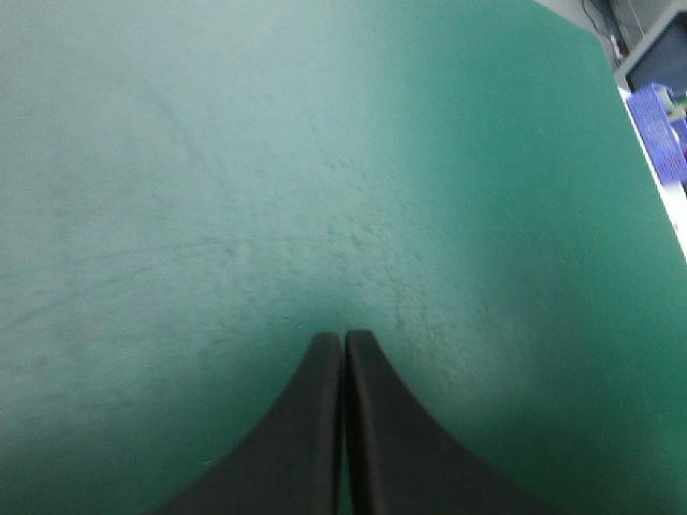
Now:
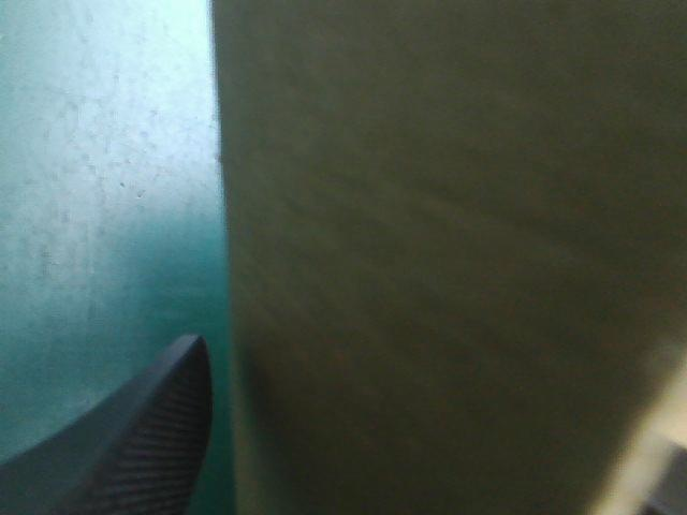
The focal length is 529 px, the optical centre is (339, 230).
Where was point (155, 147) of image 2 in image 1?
[294, 275]
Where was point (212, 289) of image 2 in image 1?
hidden
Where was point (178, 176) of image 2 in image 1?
[319, 298]
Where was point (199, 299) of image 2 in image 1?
hidden
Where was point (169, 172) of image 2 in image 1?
[312, 296]
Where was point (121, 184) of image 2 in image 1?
[282, 320]
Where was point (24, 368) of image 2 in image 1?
out of view
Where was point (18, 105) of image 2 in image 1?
[181, 268]
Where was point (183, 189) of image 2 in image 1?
[326, 309]
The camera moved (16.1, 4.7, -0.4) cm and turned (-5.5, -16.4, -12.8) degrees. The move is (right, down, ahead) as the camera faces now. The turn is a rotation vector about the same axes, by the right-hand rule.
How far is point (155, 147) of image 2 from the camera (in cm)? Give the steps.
In image 1: (294, 275)
Lens distortion: small
Corrected for the turn = (294, 275) rotated by (5.5, 16.4, 12.8) degrees = (442, 230)
Parallax in x = 442 - 155 = 287 px
Pixels from centre = 442 - 339 = 103 px
Depth = (focal length * move right - pixels from centre * move ahead) / parallax = (529 * 16.1 - 103 * (-0.4)) / 287 = (8516.9 - (-41.2)) / 287 = 8558.1 / 287 = 29.8 cm
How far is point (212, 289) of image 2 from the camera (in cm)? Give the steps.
In image 1: hidden, so can't triangulate
Depth: about 30.1 cm
